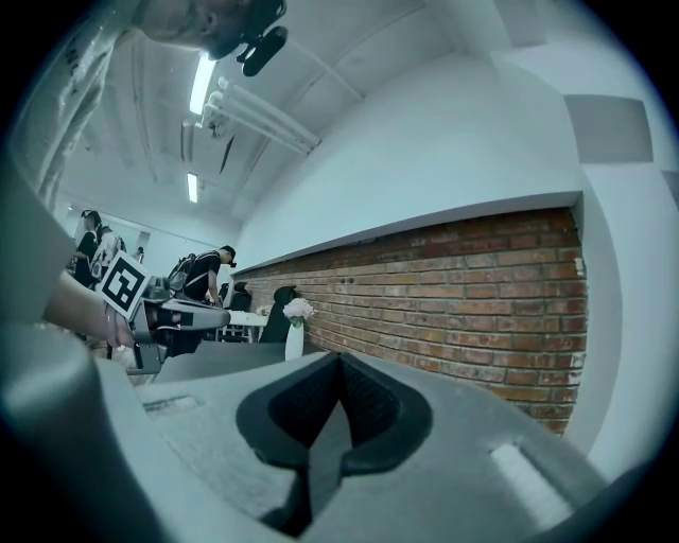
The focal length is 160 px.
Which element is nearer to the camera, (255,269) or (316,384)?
(316,384)

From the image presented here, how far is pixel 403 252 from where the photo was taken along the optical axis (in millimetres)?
759

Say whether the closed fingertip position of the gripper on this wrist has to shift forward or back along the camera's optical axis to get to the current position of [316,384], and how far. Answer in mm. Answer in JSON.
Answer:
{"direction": "back", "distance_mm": 24}

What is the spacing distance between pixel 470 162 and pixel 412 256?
48.1 cm

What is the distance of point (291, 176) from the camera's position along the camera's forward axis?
197.4cm

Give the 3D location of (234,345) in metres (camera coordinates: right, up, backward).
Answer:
(-0.585, -0.407, -0.743)

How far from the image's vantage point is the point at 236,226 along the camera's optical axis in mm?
4114

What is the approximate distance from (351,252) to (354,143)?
2.922 feet

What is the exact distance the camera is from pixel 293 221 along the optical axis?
1483mm

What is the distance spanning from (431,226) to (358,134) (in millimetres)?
1036

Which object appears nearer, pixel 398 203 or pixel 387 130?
pixel 398 203

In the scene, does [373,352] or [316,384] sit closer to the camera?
[316,384]

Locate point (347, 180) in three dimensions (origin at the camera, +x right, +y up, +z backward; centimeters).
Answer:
(4.4, 61.9, -100.3)

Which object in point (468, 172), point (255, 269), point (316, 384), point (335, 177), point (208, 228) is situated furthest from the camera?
point (208, 228)

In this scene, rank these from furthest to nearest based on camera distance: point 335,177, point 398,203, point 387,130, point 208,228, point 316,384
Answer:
point 208,228, point 335,177, point 387,130, point 398,203, point 316,384

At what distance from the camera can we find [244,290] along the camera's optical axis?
8.500 ft

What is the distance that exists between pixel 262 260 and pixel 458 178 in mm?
2056

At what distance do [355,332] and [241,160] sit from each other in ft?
10.775

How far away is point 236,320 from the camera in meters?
1.366

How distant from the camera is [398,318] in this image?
701mm

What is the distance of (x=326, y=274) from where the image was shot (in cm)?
115.6

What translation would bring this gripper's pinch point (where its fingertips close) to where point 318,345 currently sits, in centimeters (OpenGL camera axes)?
(-14.6, -45.4, -92.9)

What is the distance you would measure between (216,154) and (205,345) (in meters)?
2.799

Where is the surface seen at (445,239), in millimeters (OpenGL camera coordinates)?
(458, 143, -626)

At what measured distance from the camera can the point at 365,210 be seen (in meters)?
0.822

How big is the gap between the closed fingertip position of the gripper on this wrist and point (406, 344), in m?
0.665

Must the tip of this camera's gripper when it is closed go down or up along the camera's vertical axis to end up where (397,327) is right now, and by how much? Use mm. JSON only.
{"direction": "down", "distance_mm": 204}
